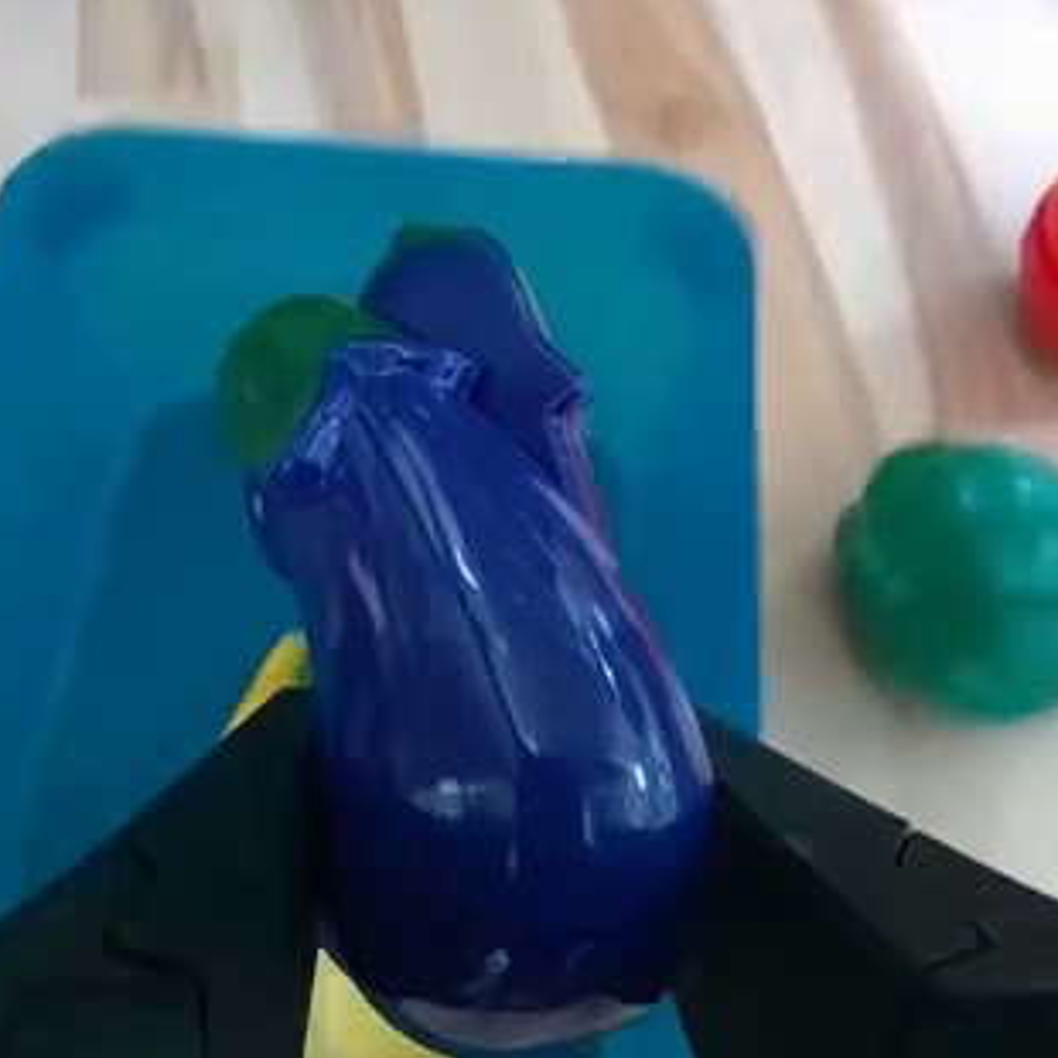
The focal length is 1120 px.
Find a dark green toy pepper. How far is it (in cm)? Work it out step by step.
Location: (998, 568)
Opposite edges: (952, 444), (1053, 705)
Apparent size = √((1053 - 952)² + (705 - 444)²) = 280 px
True size ≈ 4.7 cm
Depth = focal length × true size / apparent size = 1120 × 4.7 / 280 = 18.8 cm
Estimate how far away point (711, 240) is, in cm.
18.3
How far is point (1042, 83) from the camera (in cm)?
28.6
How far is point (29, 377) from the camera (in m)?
0.199
